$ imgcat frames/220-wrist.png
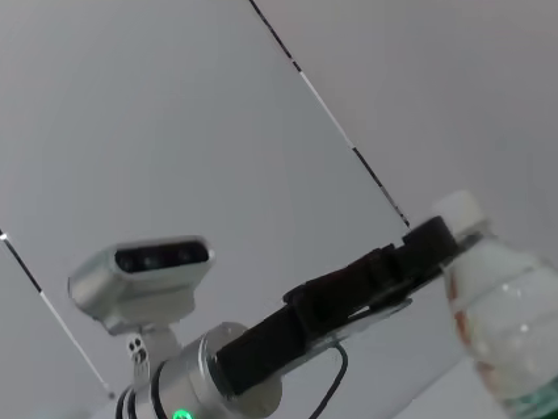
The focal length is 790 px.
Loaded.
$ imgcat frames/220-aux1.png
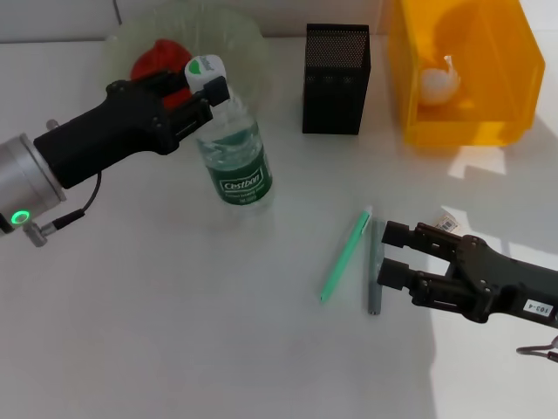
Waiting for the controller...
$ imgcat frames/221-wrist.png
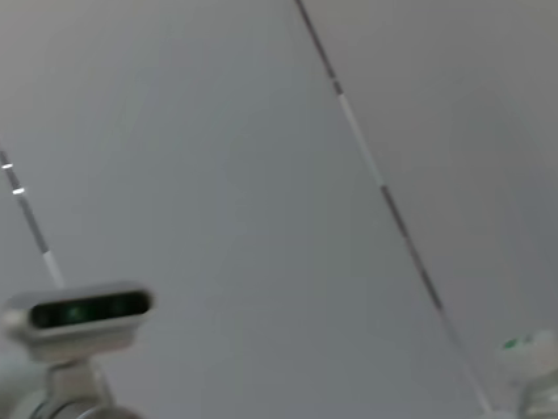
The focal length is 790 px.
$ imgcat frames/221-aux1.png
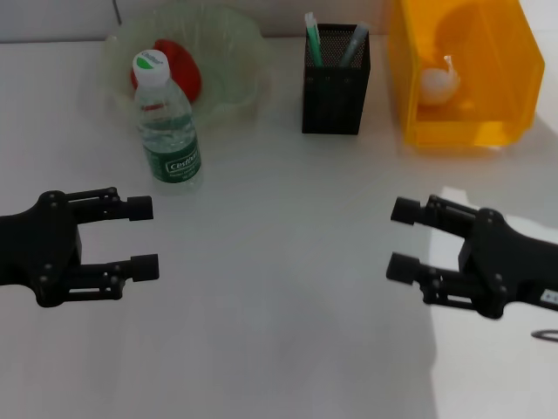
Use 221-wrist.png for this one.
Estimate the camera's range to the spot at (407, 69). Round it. 86 cm
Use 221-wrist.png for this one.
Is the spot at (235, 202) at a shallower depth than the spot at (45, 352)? no
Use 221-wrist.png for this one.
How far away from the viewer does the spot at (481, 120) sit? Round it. 79 cm
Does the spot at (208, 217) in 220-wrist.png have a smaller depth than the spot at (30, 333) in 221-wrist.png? no
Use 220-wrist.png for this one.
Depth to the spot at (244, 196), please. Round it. 92 cm
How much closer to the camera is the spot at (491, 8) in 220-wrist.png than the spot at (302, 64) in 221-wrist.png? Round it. 25 cm
